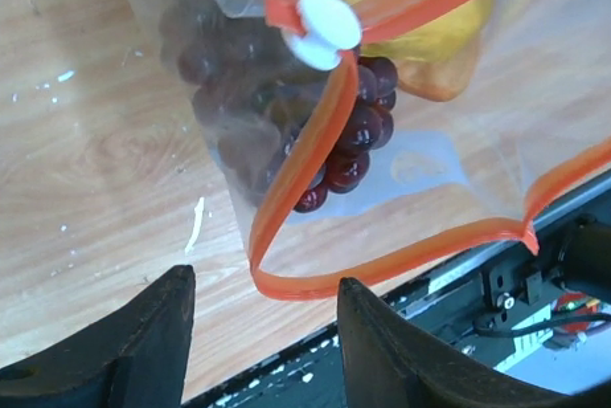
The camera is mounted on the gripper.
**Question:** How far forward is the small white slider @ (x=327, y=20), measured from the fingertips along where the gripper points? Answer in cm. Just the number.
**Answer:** 2.2

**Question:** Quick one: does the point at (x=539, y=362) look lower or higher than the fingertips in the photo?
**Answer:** lower

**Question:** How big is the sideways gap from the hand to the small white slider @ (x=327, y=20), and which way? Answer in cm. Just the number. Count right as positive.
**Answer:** 1.3

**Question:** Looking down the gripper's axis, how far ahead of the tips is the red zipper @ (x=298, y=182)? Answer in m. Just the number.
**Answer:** 0.030

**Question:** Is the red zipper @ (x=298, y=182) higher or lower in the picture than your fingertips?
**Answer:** higher

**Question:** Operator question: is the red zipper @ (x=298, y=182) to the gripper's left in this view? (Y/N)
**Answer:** N

